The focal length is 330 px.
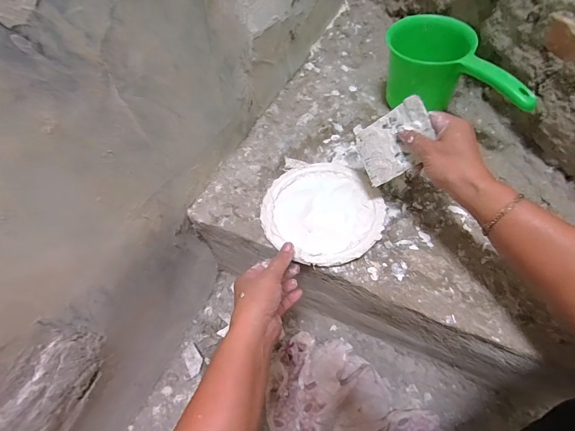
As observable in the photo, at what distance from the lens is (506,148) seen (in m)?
0.488

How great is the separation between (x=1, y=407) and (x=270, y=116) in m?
0.514

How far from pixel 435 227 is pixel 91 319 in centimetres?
45.4

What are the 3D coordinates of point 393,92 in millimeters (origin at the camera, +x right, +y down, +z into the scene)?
(189, -217, 558)

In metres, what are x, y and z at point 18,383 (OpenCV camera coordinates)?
(-0.265, 0.168, 0.357)

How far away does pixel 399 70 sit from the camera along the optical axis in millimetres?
529

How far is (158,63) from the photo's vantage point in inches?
14.51

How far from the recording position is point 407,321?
1.445 ft

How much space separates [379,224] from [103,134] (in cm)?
34.1

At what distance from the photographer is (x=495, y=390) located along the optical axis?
510mm

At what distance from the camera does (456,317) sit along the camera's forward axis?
14.87 inches

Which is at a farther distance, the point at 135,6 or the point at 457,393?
the point at 457,393

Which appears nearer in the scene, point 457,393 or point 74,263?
point 74,263

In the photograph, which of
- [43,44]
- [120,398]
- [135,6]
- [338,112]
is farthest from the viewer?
[338,112]

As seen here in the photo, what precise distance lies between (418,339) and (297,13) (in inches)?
23.30

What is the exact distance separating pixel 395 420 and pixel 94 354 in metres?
0.444

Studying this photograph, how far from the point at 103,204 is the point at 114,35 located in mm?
167

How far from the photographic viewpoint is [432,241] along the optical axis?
43.7 centimetres

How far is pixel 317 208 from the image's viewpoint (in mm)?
488

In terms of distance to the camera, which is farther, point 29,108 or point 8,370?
point 8,370

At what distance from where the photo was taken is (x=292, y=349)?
593 millimetres

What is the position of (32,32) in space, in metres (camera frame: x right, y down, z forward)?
(-0.188, -0.138, 0.268)

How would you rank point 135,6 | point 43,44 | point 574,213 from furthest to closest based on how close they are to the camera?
point 574,213 > point 135,6 > point 43,44
